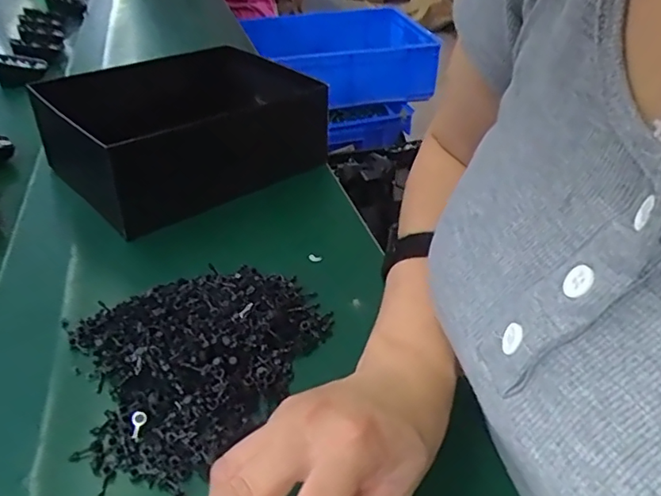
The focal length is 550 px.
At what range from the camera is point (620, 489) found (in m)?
0.15

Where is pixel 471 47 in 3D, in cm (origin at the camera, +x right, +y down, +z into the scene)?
(7.6, -10.8, 29.8)

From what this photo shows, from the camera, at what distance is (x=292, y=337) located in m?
0.37

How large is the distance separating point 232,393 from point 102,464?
0.251ft

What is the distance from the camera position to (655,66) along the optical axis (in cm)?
17.5

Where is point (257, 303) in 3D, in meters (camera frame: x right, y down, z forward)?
(-0.050, 0.038, 0.385)

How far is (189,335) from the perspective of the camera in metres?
0.35

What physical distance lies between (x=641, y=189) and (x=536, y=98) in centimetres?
6.7

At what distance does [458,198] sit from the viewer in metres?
0.26

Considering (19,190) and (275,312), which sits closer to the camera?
(275,312)

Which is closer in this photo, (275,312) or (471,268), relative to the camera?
(471,268)

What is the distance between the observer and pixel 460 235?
0.24m

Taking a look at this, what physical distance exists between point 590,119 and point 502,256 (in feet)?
0.19

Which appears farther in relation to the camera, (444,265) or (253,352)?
(253,352)

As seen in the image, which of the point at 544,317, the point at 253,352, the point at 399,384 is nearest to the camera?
the point at 544,317

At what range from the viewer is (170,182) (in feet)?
1.57

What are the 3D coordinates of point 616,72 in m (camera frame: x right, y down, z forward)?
(0.096, -0.059, 0.185)

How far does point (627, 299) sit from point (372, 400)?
0.12 meters

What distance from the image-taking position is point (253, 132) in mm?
516

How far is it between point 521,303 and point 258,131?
0.37 metres

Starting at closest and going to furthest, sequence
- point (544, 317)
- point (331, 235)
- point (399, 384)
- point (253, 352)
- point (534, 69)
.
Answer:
point (544, 317) → point (534, 69) → point (399, 384) → point (253, 352) → point (331, 235)

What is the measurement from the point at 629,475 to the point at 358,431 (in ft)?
0.34

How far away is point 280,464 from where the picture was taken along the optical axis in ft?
0.75
